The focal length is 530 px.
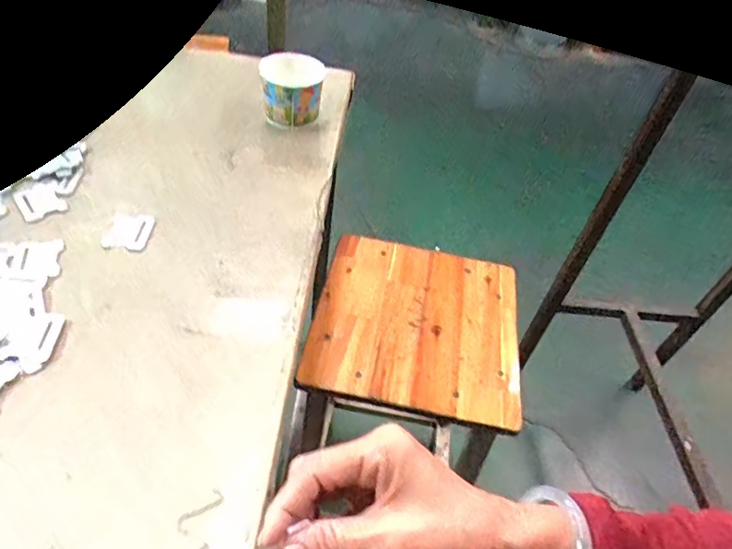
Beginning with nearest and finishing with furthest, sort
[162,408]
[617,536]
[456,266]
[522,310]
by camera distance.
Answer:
[617,536], [162,408], [456,266], [522,310]

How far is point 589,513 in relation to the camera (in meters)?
0.290

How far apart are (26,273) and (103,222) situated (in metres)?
0.098

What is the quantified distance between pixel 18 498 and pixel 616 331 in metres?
1.282

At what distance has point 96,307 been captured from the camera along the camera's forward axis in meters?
0.506

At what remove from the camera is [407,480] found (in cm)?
25.9

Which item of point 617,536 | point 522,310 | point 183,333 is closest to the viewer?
point 617,536

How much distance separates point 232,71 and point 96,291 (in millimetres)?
526

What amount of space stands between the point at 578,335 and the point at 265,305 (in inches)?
43.88

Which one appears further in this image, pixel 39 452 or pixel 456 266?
pixel 456 266

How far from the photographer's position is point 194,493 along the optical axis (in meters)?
0.405

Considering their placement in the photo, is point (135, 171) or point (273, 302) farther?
point (135, 171)

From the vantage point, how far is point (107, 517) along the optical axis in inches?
15.19

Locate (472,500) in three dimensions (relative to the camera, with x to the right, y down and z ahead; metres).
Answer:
(0.054, 0.114, 0.266)

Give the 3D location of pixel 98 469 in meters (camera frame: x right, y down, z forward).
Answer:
(-0.208, 0.151, 0.409)

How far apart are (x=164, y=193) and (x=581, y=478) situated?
1.220m

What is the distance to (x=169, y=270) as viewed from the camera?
1.819ft

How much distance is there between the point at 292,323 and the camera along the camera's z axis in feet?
1.714

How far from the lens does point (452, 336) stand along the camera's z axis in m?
0.743

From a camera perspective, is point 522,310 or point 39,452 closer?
point 39,452

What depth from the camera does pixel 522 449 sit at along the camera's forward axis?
4.502ft

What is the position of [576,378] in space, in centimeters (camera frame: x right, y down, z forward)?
(60.6, 29.8, 151.4)

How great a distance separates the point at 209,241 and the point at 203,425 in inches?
8.84
